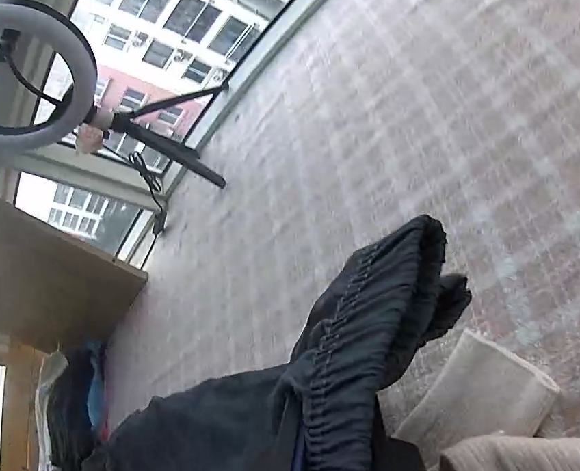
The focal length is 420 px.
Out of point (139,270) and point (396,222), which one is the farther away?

point (139,270)

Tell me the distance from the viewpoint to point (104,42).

59.1cm

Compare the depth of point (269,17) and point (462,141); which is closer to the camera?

point (462,141)

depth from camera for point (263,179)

46.6cm

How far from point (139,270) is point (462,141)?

68.4cm

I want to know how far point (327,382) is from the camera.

9.4cm

